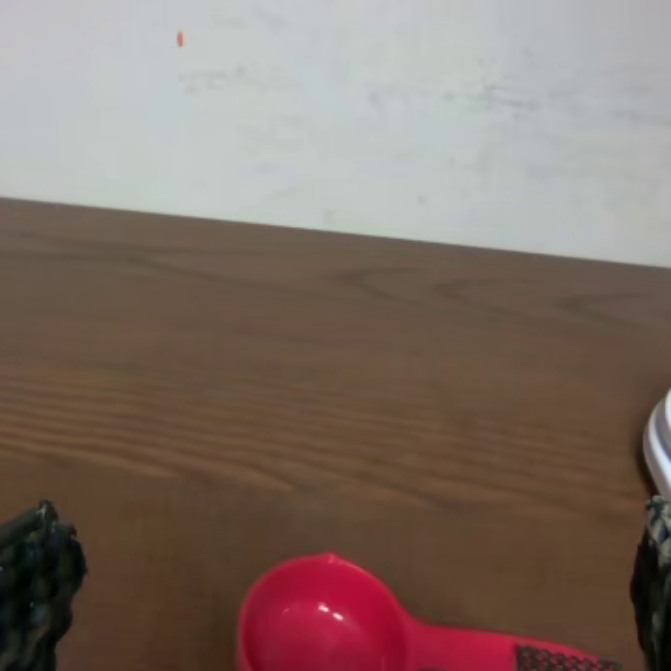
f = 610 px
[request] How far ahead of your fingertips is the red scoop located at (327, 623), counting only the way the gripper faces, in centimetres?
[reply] 9.6 centimetres
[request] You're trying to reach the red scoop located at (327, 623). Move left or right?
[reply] left
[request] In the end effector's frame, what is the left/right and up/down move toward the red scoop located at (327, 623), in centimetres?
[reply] left 1.4 centimetres, then down 13.8 centimetres
